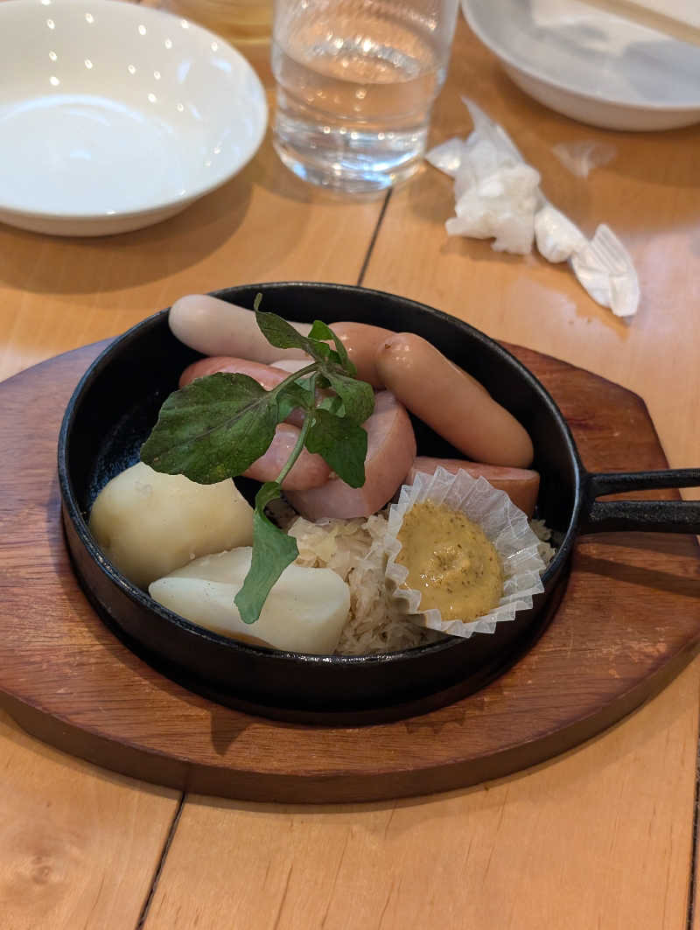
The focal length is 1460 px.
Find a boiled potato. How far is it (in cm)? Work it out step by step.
Pixel: (283, 611)
Endpoints: (152, 584), (346, 618)
Size in pixels = √((346 - 152)² + (618 - 584)²) = 197 px
Actual size ≈ 5.7 cm
Distance from the camera = focal length × actual size / size in pixels = 1460 × 5.7 / 197 = 42.2 cm
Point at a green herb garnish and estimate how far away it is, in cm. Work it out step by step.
Pixel: (248, 430)
Endpoints: (236, 604), (325, 325)
Size in pixels = √((325 - 236)² + (604 - 325)²) = 293 px
Actual size ≈ 8.1 cm
Distance from the camera = focal length × actual size / size in pixels = 1460 × 8.1 / 293 = 40.4 cm
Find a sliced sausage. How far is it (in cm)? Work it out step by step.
Pixel: (451, 402)
Endpoints: (382, 344), (527, 465)
Size in pixels = √((527 - 382)² + (465 - 344)²) = 189 px
Actual size ≈ 6.1 cm
Distance from the camera = focal length × actual size / size in pixels = 1460 × 6.1 / 189 = 47.1 cm
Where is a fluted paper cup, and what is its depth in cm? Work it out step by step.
Pixel: (493, 527)
Endpoints: (418, 475), (515, 617)
Size in pixels = √((515 - 418)² + (617 - 475)²) = 172 px
Actual size ≈ 5.3 cm
Distance from the camera = focal length × actual size / size in pixels = 1460 × 5.3 / 172 = 45.0 cm
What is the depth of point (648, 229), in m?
0.675
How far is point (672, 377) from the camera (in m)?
0.596
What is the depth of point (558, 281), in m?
0.636
